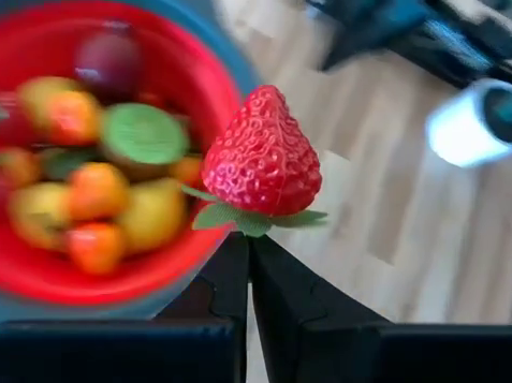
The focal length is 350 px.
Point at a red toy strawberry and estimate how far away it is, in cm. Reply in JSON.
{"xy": [261, 151], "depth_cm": 9.4}
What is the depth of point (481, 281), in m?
0.457
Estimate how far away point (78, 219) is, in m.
0.198
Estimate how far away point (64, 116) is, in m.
0.203
